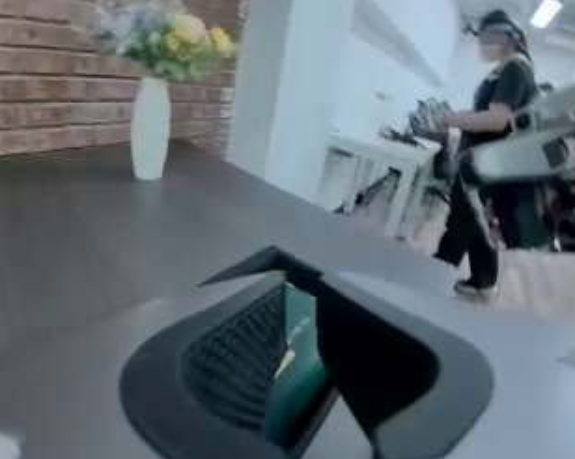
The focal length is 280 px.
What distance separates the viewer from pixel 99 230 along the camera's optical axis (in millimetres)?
378

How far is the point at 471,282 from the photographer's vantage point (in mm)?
1739

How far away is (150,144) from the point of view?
1.637 feet

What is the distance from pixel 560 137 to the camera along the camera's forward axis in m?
0.140

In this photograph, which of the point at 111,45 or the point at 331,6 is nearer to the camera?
the point at 111,45

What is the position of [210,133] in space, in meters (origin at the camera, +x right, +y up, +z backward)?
(-0.255, 0.300, -0.854)

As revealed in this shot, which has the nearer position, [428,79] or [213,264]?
[213,264]

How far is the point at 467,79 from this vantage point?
362.7 centimetres

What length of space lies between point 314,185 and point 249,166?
1.194 ft

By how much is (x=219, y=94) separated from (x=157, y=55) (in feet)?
1.406

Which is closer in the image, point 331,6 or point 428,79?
point 331,6

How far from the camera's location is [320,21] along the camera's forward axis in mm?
744

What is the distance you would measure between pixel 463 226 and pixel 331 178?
2.746 feet

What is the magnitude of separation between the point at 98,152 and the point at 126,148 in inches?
2.82

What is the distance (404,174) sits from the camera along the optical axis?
1.194m

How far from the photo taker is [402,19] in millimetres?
1341

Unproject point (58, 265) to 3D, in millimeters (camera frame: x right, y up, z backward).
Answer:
(-275, -60, -303)
